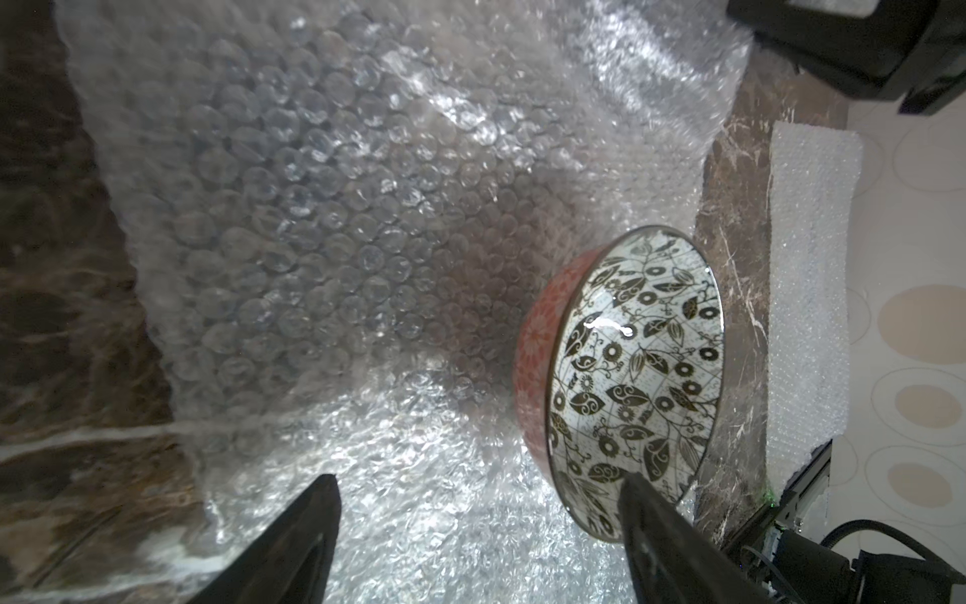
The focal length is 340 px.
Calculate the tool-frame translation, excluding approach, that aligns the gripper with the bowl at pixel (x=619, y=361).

0.079 metres to the right, then 0.025 metres down

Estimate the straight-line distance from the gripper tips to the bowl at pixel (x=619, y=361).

0.124 metres

